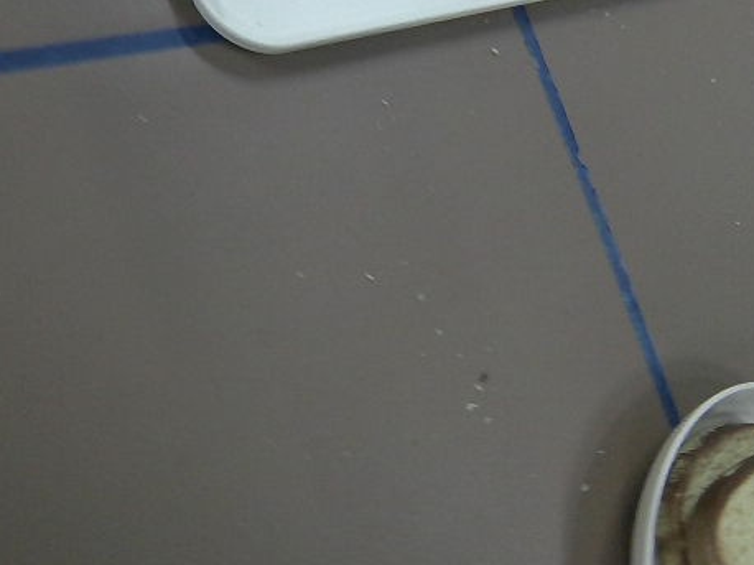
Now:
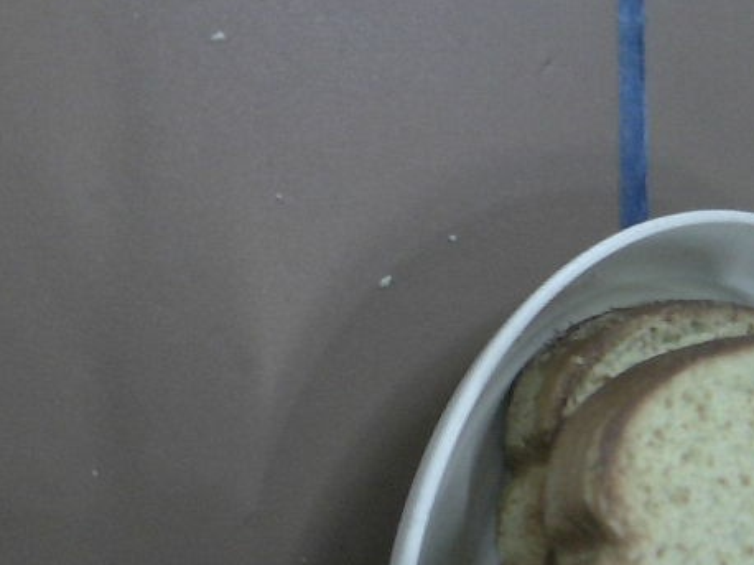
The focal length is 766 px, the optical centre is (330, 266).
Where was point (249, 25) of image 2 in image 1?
[513, 405]
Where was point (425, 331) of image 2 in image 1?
[625, 498]
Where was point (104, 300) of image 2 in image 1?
[518, 556]
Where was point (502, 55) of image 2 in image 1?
[602, 351]
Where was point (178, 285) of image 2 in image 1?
[538, 534]
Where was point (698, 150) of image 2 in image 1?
[692, 341]
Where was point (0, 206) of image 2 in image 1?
[472, 539]
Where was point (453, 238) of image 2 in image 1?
[618, 449]
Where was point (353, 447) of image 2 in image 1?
[620, 564]
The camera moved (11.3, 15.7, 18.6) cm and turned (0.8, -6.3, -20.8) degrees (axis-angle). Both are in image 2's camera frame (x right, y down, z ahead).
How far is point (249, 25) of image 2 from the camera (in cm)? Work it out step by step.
In image 1: (513, 405)
Lens distortion: small
Corrected for the turn = (513, 405) rotated by (-0.8, 6.3, 20.8) degrees = (537, 493)
Shift in y = 493 - 25 = 468 px
Pixels from centre = 493 - 266 = 227 px
Depth = (focal length × move down - pixels from centre × move ahead) / shift = (766 × 15.7 - 227 × 18.6) / 468 = (12026.2 - 4222.2) / 468 = 7804 / 468 = 16.7 cm
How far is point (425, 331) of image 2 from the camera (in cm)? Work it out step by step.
In image 1: (625, 498)
Lens distortion: small
Corrected for the turn = (625, 498) rotated by (-0.8, 6.3, 20.8) degrees = (615, 630)
Shift in y = 630 - 331 = 299 px
Pixels from centre = 630 - 266 = 364 px
Depth = (focal length × move down - pixels from centre × move ahead) / shift = (766 × 15.7 - 364 × 18.6) / 299 = (12026.2 - 6770.4) / 299 = 5255.8 / 299 = 17.6 cm
